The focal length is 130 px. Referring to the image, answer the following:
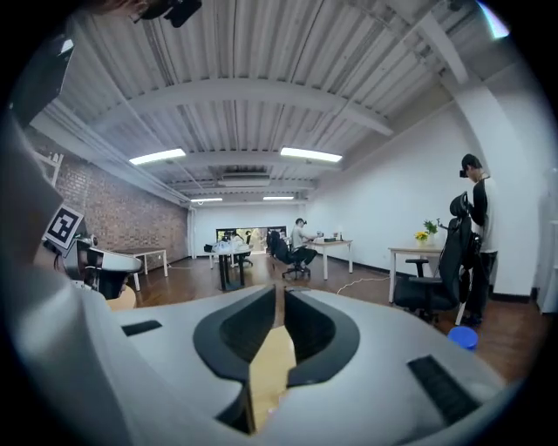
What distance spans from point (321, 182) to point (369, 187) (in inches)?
78.44

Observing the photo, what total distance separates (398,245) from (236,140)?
3.59m

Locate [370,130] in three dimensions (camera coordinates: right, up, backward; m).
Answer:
(1.766, 1.778, -1.964)

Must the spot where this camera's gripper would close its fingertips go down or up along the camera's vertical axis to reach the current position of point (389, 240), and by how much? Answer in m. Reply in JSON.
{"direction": "down", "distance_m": 0.313}

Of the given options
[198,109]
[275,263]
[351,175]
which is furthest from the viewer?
[275,263]

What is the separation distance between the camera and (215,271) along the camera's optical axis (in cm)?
325.1

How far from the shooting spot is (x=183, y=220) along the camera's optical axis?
4.84 metres

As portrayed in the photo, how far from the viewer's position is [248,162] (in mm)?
2668

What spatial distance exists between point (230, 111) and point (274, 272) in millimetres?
3364

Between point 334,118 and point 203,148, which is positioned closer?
point 334,118

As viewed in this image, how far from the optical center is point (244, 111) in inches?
63.83

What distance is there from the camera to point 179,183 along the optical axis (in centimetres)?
363.8

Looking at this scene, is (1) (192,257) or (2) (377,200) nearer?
(2) (377,200)

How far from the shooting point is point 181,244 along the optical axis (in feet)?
14.90

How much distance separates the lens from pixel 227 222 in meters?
5.04

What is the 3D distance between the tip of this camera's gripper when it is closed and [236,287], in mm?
2449

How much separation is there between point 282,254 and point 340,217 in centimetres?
202.1

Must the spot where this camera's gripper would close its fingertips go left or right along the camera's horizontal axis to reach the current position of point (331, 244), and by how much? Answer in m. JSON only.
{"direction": "right", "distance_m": 0.994}

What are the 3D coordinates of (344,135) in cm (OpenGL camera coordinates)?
(129.7, 172.9, -222.1)

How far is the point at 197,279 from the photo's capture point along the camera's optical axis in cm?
256.3

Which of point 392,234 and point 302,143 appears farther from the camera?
point 302,143

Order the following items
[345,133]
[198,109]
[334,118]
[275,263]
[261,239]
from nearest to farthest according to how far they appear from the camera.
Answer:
[198,109] → [334,118] → [345,133] → [275,263] → [261,239]

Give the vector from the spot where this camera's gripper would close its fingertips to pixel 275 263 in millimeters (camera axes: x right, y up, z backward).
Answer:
(-122, -1278, -3965)

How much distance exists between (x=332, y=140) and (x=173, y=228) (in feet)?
18.41

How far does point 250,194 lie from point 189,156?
109.16 inches

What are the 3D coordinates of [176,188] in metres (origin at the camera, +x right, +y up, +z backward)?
(-3.415, 1.091, -3.651)

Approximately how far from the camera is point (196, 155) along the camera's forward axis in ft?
7.88
